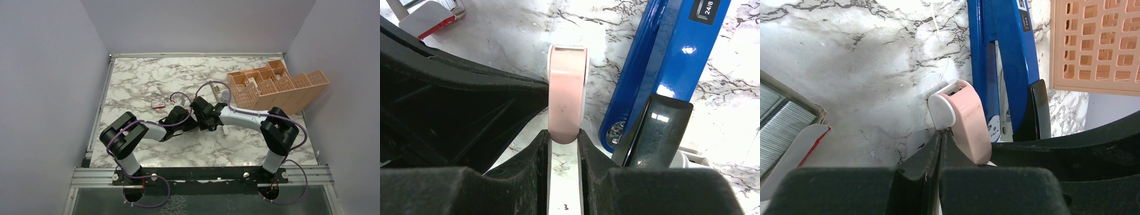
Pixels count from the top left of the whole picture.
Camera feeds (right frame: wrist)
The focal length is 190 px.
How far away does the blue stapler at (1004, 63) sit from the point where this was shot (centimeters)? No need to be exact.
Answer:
15 centimeters.
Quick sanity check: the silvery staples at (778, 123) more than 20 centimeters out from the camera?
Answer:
No.
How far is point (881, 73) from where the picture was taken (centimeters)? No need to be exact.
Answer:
12 centimeters.
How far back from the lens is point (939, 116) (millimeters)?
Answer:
137 millimeters.
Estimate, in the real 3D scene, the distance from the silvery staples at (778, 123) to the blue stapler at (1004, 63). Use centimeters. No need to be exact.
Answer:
14 centimeters.
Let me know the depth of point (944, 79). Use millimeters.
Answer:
151 millimeters.
